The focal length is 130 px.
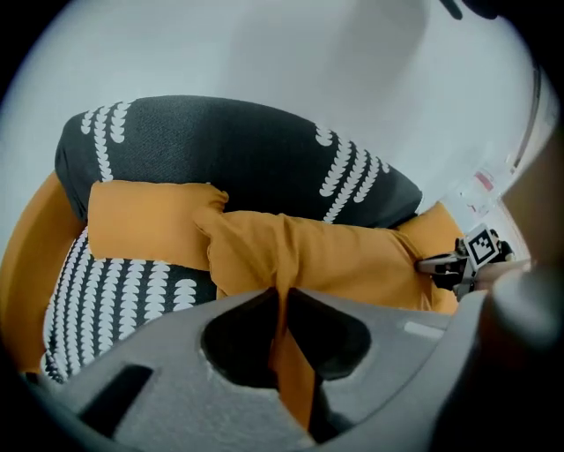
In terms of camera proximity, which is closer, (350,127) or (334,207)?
(350,127)

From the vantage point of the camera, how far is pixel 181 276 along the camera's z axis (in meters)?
0.238

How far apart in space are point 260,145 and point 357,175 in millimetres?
280

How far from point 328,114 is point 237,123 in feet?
0.731

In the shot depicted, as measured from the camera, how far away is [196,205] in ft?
0.735

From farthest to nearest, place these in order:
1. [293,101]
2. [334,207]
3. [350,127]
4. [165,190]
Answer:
[334,207], [350,127], [293,101], [165,190]

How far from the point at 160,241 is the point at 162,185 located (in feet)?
0.366

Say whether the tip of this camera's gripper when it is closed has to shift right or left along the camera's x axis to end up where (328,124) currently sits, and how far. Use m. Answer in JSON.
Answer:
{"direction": "right", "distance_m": 0.110}

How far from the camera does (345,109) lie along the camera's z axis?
257 millimetres

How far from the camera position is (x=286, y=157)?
0.917 ft

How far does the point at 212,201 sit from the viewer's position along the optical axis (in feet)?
0.809

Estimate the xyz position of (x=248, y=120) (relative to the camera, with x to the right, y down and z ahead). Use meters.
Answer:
(-0.070, -0.207, 0.222)

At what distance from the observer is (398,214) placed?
0.524 metres

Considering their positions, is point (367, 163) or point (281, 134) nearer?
point (281, 134)

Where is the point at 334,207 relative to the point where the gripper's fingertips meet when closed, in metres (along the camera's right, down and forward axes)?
(0.156, -0.105, 0.297)

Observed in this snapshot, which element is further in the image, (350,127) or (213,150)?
(350,127)

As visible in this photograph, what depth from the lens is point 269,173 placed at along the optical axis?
293 millimetres

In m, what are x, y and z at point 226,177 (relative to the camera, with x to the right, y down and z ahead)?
(-0.126, -0.102, 0.273)

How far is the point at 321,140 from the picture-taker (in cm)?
27.4

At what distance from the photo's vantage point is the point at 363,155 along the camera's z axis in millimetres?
323

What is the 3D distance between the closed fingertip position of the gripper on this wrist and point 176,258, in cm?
23.9

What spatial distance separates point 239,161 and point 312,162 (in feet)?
0.553

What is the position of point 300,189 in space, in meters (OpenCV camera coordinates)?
(0.047, -0.090, 0.337)

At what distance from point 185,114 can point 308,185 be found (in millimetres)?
320

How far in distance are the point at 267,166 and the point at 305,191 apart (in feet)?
0.392

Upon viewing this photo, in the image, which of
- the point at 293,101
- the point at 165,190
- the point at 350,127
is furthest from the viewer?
the point at 350,127

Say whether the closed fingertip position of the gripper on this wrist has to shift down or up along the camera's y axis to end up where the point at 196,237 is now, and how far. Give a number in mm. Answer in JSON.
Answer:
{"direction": "up", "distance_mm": 30}
